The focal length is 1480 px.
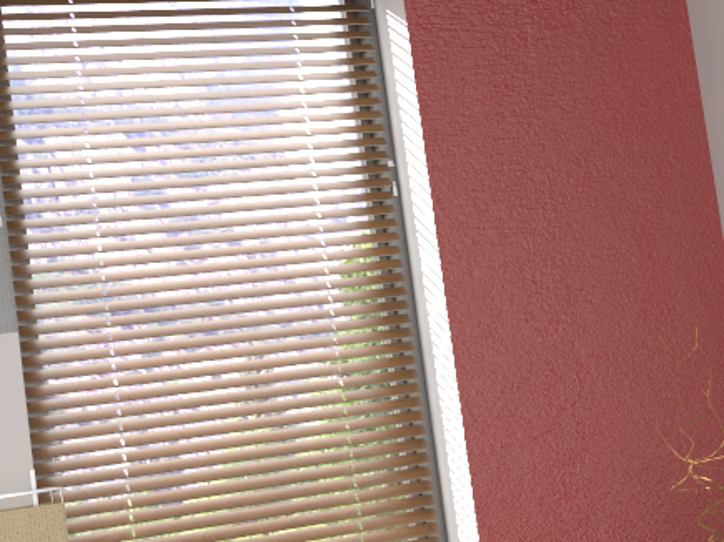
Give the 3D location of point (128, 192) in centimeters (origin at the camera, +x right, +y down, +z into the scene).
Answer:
(-56, -19, 360)

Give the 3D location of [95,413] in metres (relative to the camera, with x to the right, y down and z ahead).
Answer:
(-0.61, 0.33, 3.45)

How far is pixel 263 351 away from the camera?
3571 millimetres

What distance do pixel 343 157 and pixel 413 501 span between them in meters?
0.88

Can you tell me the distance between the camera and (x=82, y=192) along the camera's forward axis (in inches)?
138

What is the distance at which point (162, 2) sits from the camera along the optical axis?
361 cm

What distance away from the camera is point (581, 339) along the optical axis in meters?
3.64

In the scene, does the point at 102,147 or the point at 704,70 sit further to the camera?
the point at 704,70

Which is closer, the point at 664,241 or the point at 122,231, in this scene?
the point at 122,231

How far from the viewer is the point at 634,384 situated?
367 centimetres

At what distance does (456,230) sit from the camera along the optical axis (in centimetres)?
358

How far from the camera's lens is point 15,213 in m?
3.43

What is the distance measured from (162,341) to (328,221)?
1.74 feet

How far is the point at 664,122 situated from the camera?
380 centimetres

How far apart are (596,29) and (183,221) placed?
1.17 m

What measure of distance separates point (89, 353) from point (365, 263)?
71 centimetres

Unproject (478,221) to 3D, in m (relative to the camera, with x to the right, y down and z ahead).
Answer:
(0.29, -0.12, 3.60)

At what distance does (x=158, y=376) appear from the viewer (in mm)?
3494

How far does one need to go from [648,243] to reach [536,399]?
515mm

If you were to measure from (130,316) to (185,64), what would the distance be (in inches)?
25.7
